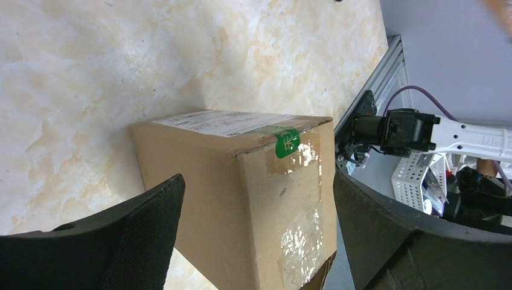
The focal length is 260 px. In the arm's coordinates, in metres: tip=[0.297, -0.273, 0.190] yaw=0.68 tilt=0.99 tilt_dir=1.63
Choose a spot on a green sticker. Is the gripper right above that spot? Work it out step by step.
Green sticker: pixel (288, 136)
Spot straight below the gripper: (260, 178)
Offset right in the picture: about 0.020 m
Offset up in the picture: about 0.023 m
Picture right, in the arm's axes = (cos(yaw), sin(yaw)) = (cos(0.68), sin(0.68)) = (0.778, 0.629)
Picture up, in the arm's axes = (-sin(yaw), cos(yaw)) = (-0.629, 0.778)
Move = offset right * picture right + offset up * picture up = 0.020 * (0.778, 0.629) + 0.023 * (-0.629, 0.778) = (0.001, 0.030) m
New position = tip + move = (0.297, -0.273) + (0.001, 0.030) = (0.298, -0.243) m
Distance to move = sqrt(0.001^2 + 0.030^2) = 0.030 m
Lined up (within 0.02 m)? 0.030 >= 0.02, so no
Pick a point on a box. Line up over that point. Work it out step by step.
Box: pixel (253, 158)
Spot straight below the gripper: (260, 178)
Offset right in the picture: about -0.009 m
Offset up in the picture: about 0.013 m
Picture right, in the arm's axes = (cos(yaw), sin(yaw)) = (cos(0.68), sin(0.68)) = (0.778, 0.629)
Picture up, in the arm's axes = (-sin(yaw), cos(yaw)) = (-0.629, 0.778)
Move = offset right * picture right + offset up * picture up = -0.009 * (0.778, 0.629) + 0.013 * (-0.629, 0.778) = (-0.015, 0.004) m
New position = tip + move = (0.297, -0.273) + (-0.015, 0.004) = (0.282, -0.269) m
Distance to move = sqrt((-0.015)^2 + 0.004^2) = 0.016 m
Lined up already (within 0.02 m)? 0.016 < 0.02, so yes
